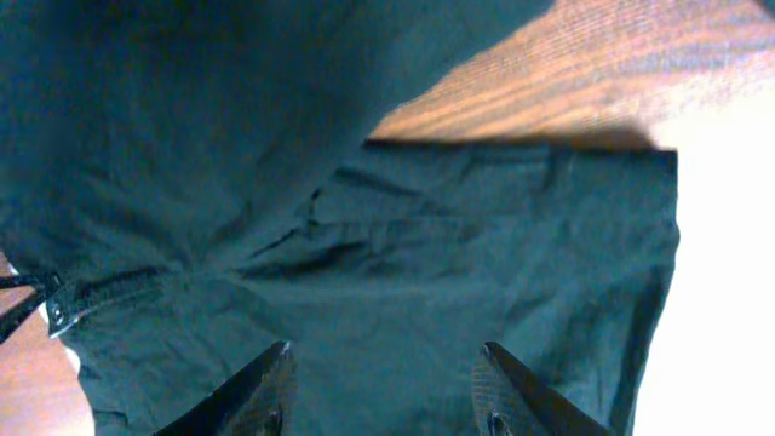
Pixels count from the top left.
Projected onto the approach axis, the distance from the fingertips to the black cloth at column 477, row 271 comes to 4.8 in.
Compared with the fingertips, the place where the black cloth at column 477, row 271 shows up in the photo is higher.
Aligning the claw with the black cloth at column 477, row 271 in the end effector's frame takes 2.1 in right and 2.1 in down.
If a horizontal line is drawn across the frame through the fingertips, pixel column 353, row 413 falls below it.
